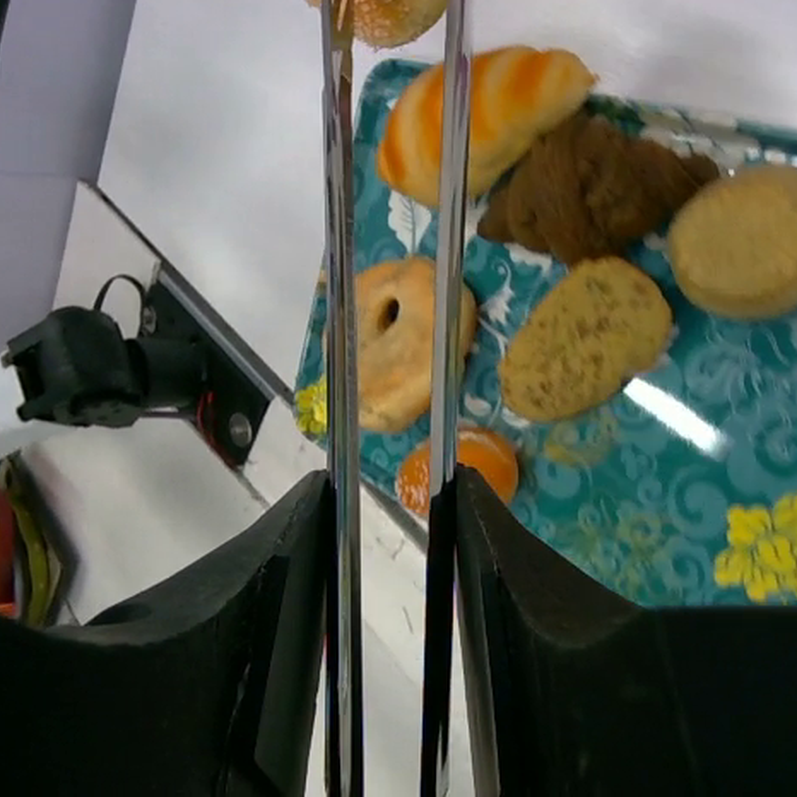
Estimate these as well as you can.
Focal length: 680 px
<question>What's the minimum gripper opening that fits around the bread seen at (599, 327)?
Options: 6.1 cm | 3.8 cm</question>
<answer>6.1 cm</answer>
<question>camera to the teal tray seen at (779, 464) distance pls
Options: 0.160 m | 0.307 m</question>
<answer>0.307 m</answer>
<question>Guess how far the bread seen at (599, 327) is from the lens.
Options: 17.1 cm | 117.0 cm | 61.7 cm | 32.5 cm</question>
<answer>32.5 cm</answer>
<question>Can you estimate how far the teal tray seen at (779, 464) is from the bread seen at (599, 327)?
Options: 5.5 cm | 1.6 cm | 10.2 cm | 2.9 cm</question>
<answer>10.2 cm</answer>
